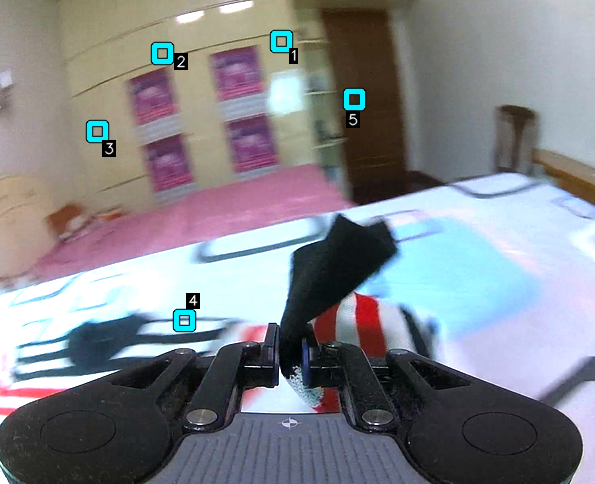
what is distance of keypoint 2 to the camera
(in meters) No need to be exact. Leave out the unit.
2.0
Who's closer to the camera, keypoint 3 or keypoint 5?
keypoint 3
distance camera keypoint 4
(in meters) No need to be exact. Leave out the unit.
0.4
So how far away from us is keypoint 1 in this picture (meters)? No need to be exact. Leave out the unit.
2.2
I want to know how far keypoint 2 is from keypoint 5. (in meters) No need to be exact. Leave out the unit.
2.0
